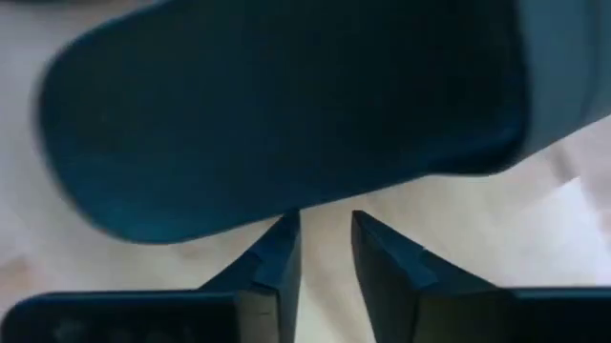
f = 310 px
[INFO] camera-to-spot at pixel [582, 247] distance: 14.5 centimeters
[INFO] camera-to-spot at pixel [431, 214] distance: 13.6 centimeters
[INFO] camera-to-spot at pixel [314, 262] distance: 13.3 centimeters
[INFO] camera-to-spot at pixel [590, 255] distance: 14.6 centimeters
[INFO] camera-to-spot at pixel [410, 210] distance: 13.5 centimeters
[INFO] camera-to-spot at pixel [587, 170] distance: 14.1 centimeters
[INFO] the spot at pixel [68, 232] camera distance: 12.0 centimeters
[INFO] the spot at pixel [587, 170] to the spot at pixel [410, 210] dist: 8.6 centimeters
